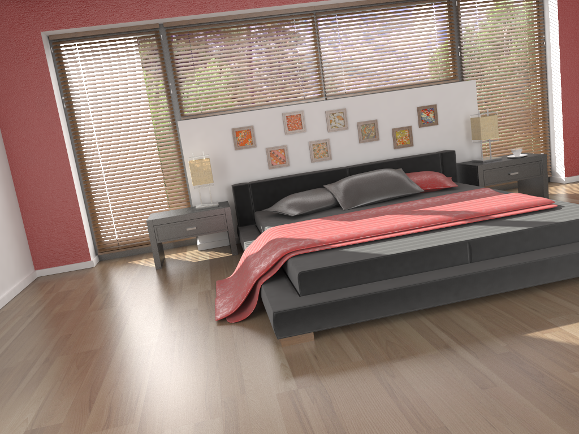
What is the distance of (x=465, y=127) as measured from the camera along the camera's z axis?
4.97 m

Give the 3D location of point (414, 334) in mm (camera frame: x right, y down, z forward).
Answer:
(579, 547, 2328)

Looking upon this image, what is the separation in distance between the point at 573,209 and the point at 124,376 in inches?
104

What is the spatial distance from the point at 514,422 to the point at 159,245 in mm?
3305

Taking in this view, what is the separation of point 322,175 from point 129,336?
239cm

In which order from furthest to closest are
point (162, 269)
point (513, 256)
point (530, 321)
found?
1. point (162, 269)
2. point (513, 256)
3. point (530, 321)

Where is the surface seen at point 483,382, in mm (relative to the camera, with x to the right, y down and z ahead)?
(719, 614, 1862)

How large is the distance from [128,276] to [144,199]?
0.94 meters

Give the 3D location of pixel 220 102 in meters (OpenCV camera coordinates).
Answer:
(-0.66, -1.10, 4.80)

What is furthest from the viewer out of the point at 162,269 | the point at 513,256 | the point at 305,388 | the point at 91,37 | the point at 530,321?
the point at 91,37

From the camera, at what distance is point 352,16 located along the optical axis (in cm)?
494

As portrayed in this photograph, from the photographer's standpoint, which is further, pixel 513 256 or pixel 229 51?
pixel 229 51

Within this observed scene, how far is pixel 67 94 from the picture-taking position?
4.57 metres

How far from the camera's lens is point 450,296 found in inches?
97.8

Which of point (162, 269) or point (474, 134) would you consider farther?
point (474, 134)

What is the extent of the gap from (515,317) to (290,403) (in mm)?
1177

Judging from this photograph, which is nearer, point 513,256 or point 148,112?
point 513,256

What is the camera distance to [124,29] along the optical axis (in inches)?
178

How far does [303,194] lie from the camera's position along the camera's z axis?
13.6 feet

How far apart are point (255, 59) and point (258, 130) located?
734mm

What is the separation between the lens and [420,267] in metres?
2.60

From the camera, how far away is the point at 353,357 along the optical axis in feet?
7.19

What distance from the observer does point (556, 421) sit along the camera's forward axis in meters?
1.58
